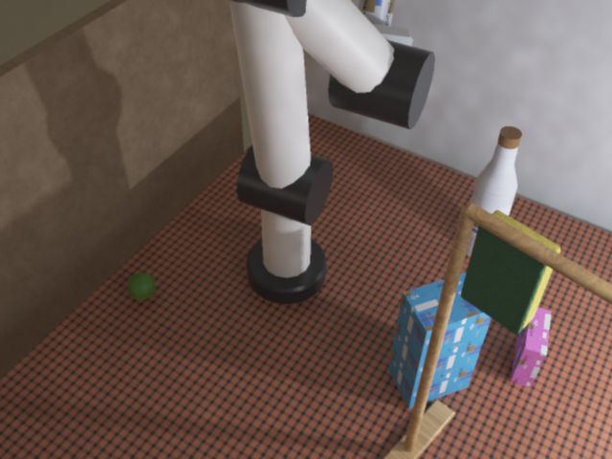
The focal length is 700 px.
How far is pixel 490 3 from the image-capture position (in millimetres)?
1057

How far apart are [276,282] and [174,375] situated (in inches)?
7.54

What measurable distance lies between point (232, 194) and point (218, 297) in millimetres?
220

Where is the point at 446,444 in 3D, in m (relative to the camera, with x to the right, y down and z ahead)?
(0.178, 0.273, 0.886)

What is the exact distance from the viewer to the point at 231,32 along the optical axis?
133.1 centimetres

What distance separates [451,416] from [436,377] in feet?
0.20

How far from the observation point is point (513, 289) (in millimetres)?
580

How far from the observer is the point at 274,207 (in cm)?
90.9

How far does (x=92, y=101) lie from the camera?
1.08 metres

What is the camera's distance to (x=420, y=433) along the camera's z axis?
2.897 feet

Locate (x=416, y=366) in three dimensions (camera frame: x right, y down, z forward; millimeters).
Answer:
(135, 168, 854)

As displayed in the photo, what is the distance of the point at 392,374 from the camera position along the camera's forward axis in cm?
94.7

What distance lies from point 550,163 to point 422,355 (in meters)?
0.52

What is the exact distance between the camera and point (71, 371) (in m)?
0.96

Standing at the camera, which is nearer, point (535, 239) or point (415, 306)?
point (535, 239)

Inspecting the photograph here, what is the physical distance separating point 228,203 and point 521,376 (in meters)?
0.54

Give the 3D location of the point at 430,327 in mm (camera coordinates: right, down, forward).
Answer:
(143, 112, 799)

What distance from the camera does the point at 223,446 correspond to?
884 millimetres

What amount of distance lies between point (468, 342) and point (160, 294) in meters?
0.46
